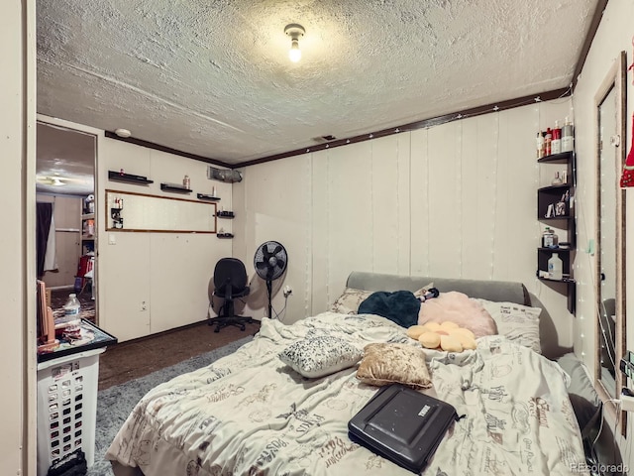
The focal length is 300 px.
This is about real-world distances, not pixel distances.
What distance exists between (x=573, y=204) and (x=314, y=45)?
216 cm

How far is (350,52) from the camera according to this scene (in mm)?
1890

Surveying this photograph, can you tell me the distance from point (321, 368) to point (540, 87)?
8.85ft

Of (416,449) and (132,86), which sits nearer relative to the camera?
(416,449)

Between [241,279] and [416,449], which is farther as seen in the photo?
[241,279]

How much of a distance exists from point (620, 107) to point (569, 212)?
119cm

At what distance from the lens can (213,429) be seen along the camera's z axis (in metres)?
1.14

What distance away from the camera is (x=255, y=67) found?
81.2 inches

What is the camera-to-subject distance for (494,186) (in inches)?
104

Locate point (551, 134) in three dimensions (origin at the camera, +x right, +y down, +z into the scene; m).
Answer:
(1.80, -0.80, 2.27)

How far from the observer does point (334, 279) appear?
366 centimetres

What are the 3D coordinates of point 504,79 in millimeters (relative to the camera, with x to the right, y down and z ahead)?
(1424, -1199, 2242)

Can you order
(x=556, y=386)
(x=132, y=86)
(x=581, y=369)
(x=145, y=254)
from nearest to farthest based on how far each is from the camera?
(x=556, y=386) < (x=581, y=369) < (x=132, y=86) < (x=145, y=254)

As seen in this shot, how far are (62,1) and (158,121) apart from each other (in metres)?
1.55

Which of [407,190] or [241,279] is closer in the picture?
[407,190]

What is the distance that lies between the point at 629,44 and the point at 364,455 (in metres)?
1.87

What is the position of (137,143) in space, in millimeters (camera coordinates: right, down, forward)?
(-2171, -1142, 3568)

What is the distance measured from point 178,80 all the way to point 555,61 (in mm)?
2675

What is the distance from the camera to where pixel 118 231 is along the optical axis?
3.43 meters

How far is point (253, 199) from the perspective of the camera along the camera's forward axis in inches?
177

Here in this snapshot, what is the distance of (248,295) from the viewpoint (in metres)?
4.37

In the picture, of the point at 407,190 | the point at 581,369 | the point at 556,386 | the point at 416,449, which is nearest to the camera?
the point at 416,449

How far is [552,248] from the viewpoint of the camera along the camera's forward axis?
2.31 m
